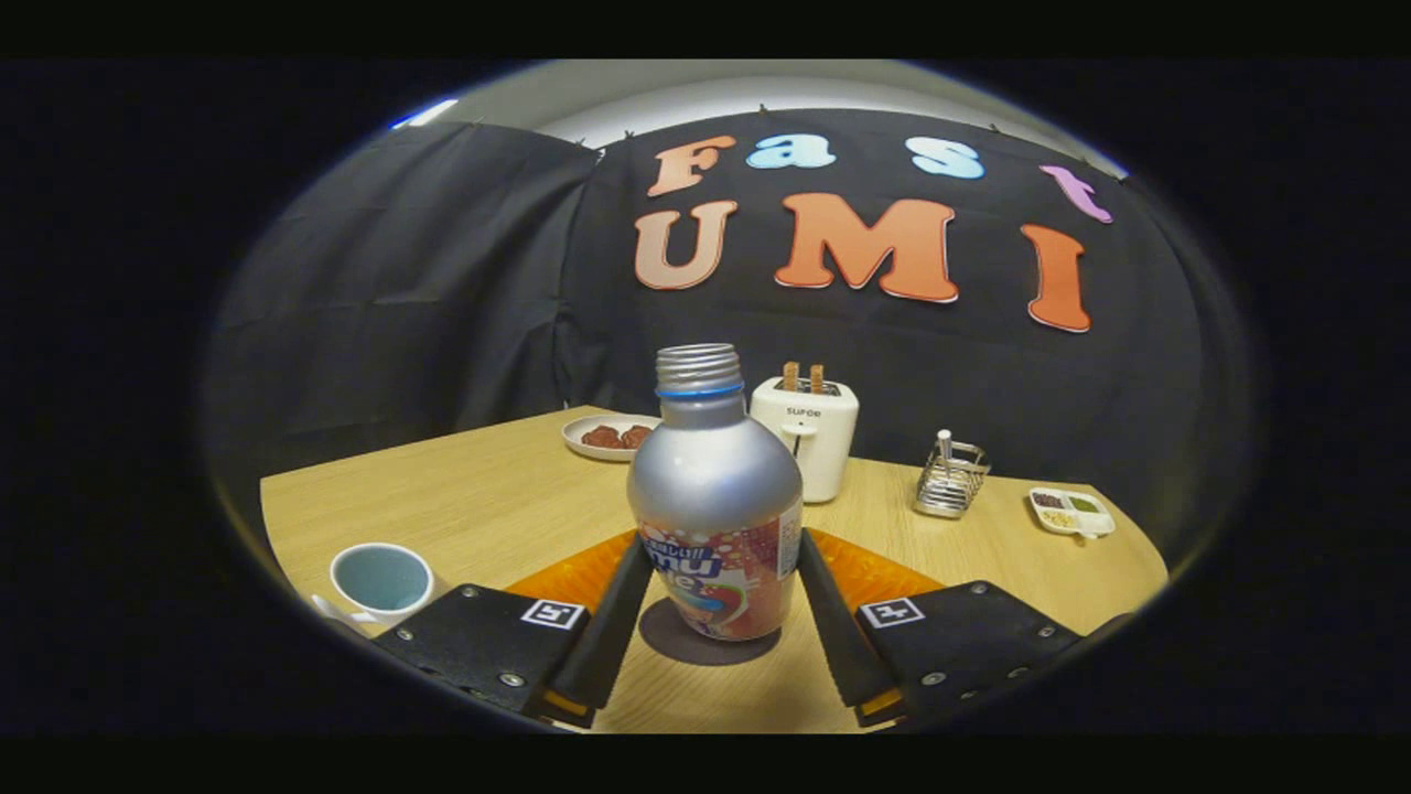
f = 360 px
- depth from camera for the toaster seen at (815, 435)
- Around 388 mm.
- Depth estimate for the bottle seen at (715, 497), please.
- Around 104 mm.
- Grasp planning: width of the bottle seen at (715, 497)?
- Around 58 mm.
